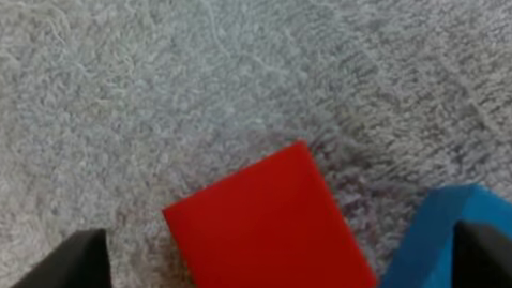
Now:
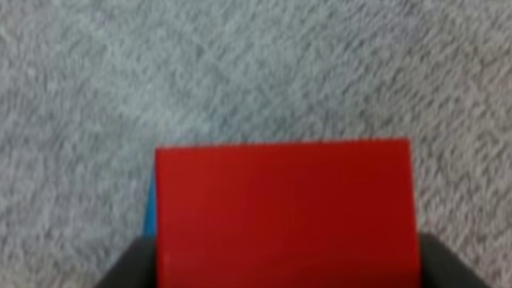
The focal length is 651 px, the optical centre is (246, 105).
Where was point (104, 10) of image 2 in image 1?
[381, 33]
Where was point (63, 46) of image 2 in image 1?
[337, 58]
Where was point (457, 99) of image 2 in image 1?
out of view
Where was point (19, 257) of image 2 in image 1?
hidden
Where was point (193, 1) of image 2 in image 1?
[466, 45]
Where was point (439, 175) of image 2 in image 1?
out of view
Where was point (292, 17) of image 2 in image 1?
out of view
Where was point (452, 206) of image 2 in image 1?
out of view
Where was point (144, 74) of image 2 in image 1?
[406, 102]
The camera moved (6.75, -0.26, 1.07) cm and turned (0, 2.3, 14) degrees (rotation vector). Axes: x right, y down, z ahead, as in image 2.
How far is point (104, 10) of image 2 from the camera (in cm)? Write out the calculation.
Same point in image 1: (381, 33)
Lens distortion: small
Corrected for the turn = (381, 33) rotated by (0, -2.3, -14) degrees = (333, 6)
Parallax in x = 333 - 104 = 229 px
Pixels from centre = 333 - 246 = 87 px
Depth = (focal length * move right - pixels from centre * move ahead) / parallax = (651 * 6.75 - 87 * 1.07) / 229 = (4394.25 - 93.09) / 229 = 4301.16 / 229 = 18.8 cm
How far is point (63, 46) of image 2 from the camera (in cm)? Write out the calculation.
Same point in image 1: (337, 58)
Lens distortion: small
Corrected for the turn = (337, 58) rotated by (0, -2.3, -14) degrees = (297, 41)
Parallax in x = 297 - 63 = 234 px
Pixels from centre = 297 - 246 = 51 px
Depth = (focal length * move right - pixels from centre * move ahead) / parallax = (651 * 6.75 - 51 * 1.07) / 234 = (4394.25 - 54.57) / 234 = 4339.68 / 234 = 18.5 cm
